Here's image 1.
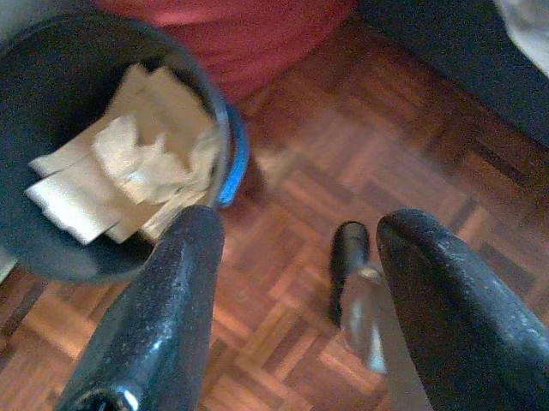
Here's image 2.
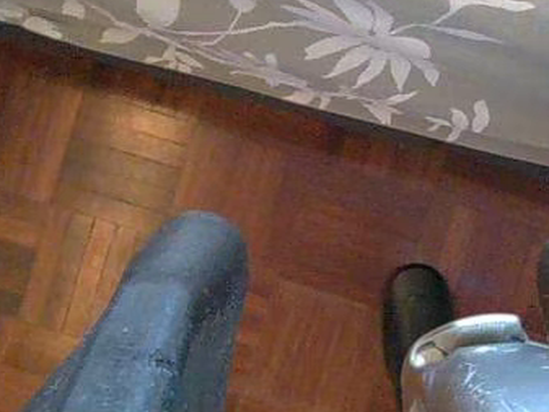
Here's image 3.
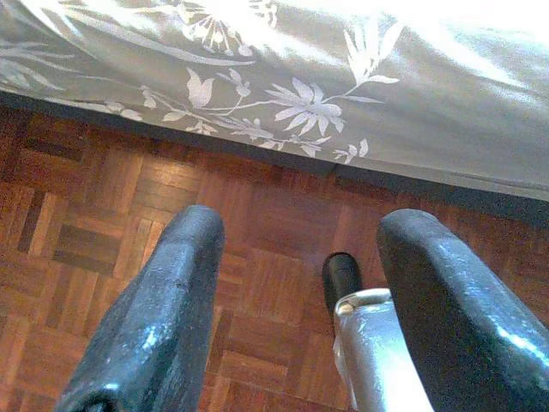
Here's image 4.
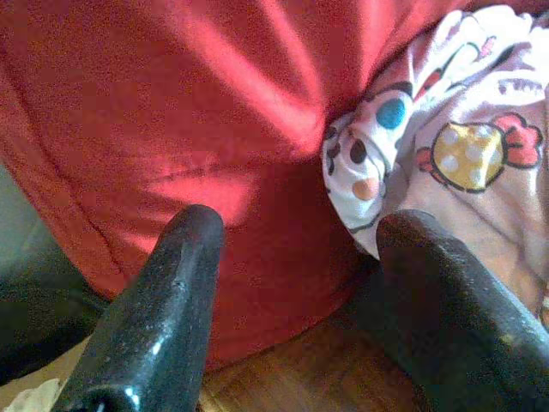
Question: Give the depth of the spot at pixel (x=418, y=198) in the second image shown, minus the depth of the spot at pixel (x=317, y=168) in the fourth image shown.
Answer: 0.309m

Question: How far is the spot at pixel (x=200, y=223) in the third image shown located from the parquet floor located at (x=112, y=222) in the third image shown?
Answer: around 0.688m

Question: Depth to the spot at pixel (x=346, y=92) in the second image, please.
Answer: around 0.422m

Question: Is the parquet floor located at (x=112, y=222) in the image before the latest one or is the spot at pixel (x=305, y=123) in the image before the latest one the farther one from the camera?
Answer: the parquet floor located at (x=112, y=222) in the image before the latest one

